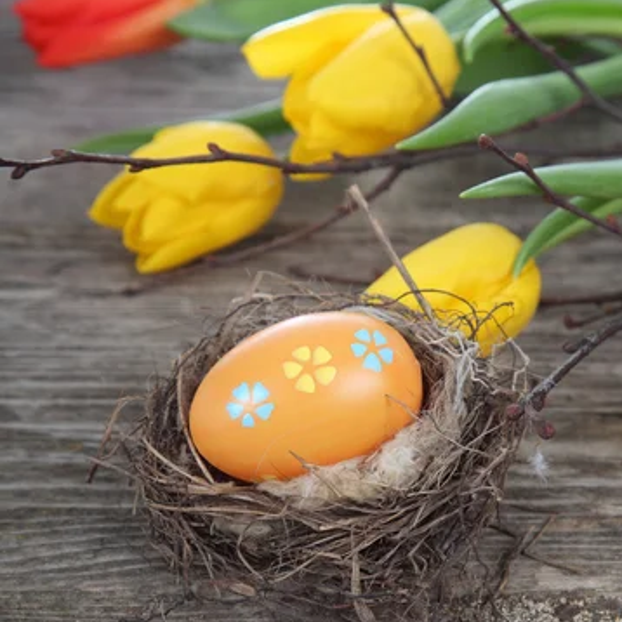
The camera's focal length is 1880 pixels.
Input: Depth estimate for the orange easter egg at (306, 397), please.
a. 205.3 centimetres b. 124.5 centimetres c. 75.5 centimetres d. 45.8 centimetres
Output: d
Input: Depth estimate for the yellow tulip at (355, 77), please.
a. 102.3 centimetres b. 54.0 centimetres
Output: b
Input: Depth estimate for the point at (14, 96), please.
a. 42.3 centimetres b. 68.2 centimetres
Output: b
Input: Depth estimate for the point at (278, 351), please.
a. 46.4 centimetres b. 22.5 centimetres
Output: a
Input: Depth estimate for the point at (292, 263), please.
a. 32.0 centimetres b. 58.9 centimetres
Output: b
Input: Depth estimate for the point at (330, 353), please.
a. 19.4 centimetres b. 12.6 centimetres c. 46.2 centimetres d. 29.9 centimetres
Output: c
